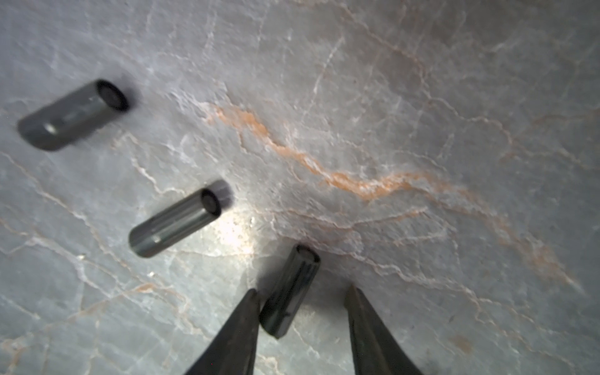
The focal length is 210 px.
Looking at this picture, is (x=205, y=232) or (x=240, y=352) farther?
(x=205, y=232)

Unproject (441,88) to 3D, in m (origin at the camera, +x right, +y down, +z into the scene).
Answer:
(0.054, -0.034, 0.082)

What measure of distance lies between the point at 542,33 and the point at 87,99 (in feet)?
0.564

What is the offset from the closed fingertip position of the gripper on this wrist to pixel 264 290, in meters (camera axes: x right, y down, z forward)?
(-0.017, -0.003, 0.003)

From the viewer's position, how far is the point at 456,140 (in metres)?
0.085

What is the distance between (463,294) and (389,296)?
0.033 meters

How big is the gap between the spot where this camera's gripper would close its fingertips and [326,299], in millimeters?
12

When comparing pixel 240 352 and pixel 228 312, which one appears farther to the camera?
pixel 228 312

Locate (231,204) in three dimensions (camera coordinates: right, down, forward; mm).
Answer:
(-32, 10, 92)

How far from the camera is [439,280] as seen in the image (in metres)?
0.094

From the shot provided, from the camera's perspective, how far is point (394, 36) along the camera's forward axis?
3.15 inches

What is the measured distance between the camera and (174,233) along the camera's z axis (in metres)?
0.084

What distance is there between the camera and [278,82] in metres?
0.084

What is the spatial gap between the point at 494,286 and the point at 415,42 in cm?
10.4

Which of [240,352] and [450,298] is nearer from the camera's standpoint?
[240,352]

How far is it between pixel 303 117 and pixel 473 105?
67 mm

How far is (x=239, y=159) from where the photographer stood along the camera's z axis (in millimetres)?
89

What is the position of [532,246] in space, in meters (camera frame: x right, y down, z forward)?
(0.098, 0.027, 0.090)

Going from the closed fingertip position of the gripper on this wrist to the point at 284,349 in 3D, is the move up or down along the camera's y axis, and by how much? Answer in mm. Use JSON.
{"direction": "down", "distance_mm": 26}

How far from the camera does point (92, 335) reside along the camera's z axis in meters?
0.105

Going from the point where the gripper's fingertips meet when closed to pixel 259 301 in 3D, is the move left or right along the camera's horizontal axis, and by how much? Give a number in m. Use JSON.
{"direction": "left", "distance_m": 0.018}

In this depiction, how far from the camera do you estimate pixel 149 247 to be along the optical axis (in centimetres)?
8.5

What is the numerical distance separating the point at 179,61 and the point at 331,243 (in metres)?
0.094

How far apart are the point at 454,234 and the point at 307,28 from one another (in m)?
0.100

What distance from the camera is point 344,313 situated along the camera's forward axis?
98mm
